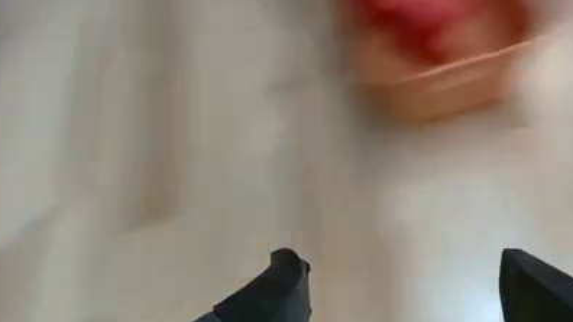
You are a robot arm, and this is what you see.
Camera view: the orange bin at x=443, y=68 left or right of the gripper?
Right.
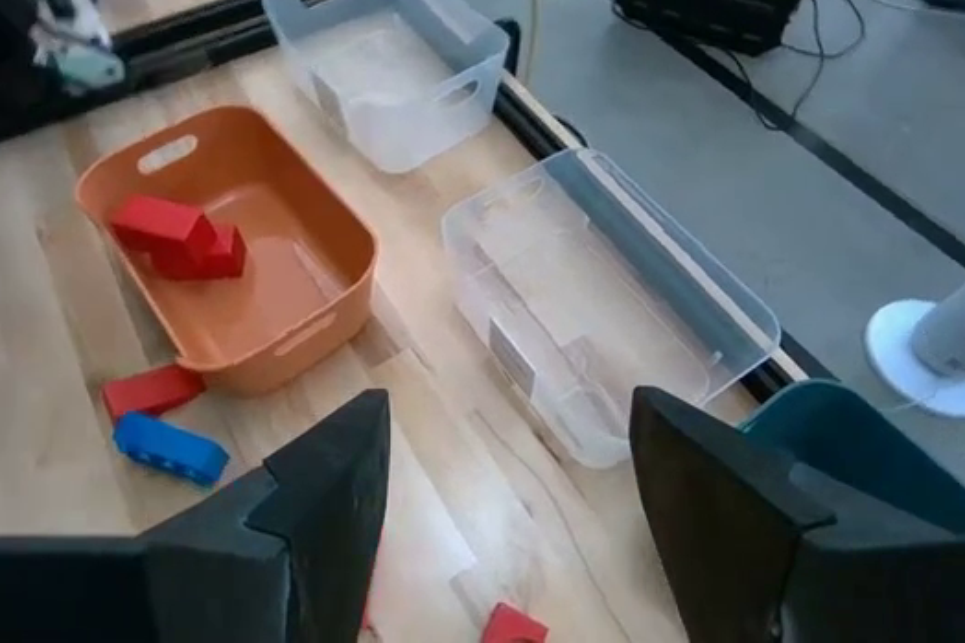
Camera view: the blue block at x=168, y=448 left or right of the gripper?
Left.
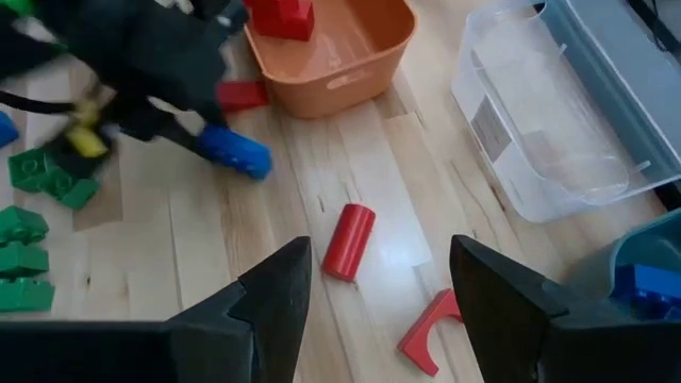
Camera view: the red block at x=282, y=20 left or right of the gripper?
Left.
